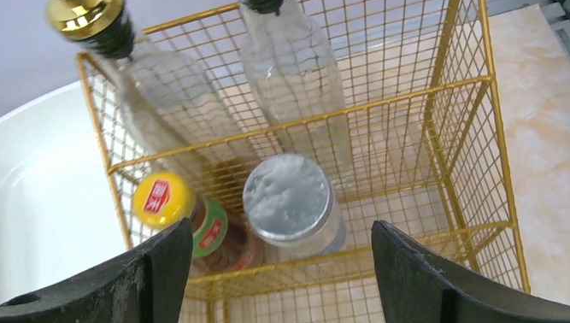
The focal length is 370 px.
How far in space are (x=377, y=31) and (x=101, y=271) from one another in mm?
480

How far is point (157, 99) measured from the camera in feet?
0.73

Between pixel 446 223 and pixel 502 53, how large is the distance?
0.738 feet

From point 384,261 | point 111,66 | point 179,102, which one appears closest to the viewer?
point 384,261

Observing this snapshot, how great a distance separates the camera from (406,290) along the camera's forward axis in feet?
0.34

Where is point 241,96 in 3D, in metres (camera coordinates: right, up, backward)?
(-0.058, 0.086, -0.500)

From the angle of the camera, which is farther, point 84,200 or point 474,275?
point 84,200

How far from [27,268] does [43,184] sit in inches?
4.56

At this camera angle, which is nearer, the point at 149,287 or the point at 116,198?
the point at 149,287

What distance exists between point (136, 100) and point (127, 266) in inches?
5.87

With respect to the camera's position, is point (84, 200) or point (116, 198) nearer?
point (116, 198)

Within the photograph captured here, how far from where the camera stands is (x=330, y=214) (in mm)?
231

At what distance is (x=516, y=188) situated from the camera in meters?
0.38

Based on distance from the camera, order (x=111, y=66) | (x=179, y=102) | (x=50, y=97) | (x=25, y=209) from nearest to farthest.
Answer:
(x=111, y=66) → (x=179, y=102) → (x=50, y=97) → (x=25, y=209)

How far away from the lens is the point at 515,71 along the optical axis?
42.7 cm

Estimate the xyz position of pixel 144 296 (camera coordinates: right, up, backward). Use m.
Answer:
(-0.038, -0.036, -0.098)

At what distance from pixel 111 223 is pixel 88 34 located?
0.35m

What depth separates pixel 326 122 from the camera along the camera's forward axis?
23.6 centimetres

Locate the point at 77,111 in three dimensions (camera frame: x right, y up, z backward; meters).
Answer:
(-0.276, 0.066, -0.495)

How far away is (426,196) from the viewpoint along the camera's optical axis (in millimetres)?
389

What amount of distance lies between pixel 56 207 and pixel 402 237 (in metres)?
0.52

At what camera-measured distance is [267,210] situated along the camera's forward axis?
0.23 meters

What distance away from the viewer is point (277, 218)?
0.745 ft
